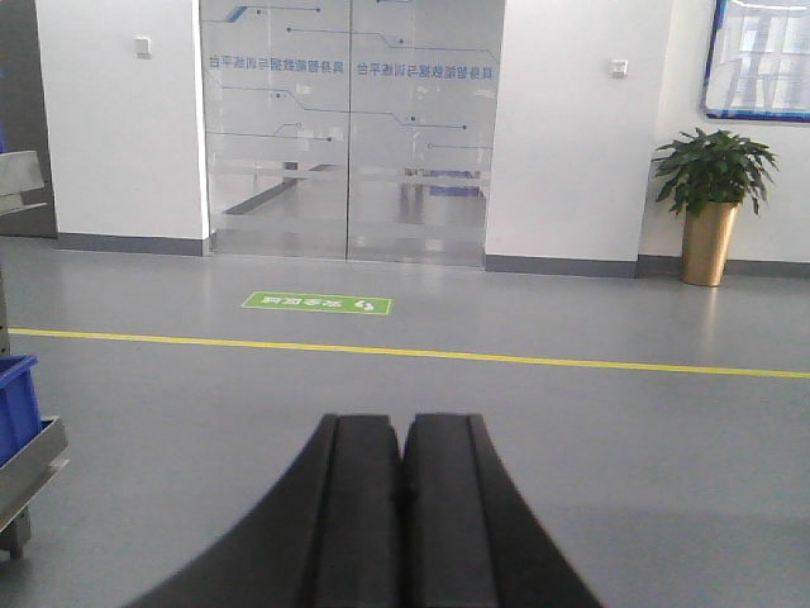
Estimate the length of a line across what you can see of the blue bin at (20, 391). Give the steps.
Real size ≈ 17.5 cm
Edges: (20, 356), (20, 449)
Size in the image = 449 − 356 = 93 px
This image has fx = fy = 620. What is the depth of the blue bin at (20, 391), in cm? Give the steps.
Depth = focal length × real size ÷ size in the image = 620 × 17.5 ÷ 93 = 116.7 cm
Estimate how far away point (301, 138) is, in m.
3.773
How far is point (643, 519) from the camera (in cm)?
157.3
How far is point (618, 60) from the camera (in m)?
3.522
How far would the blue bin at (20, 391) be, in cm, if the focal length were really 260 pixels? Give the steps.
Depth = focal length × real size ÷ size in the image = 260 × 17.5 ÷ 93 = 48.9 cm
